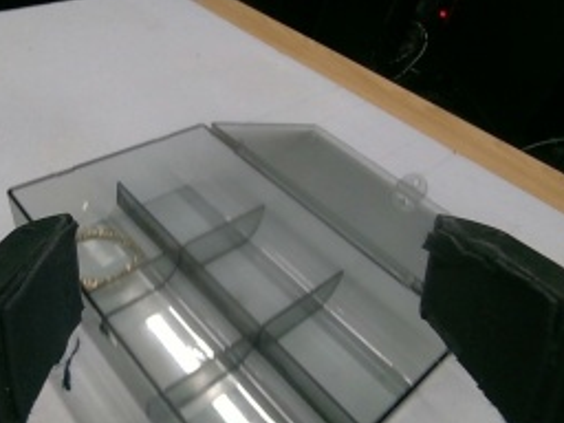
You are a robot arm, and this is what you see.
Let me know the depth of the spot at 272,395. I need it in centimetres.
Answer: around 21.4 cm
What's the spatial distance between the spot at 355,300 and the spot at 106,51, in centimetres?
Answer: around 32.4 cm
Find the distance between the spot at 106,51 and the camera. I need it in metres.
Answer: around 0.423 m
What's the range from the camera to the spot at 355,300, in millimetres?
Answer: around 251 mm
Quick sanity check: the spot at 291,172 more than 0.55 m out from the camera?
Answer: no
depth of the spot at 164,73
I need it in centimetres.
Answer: around 41.5 cm
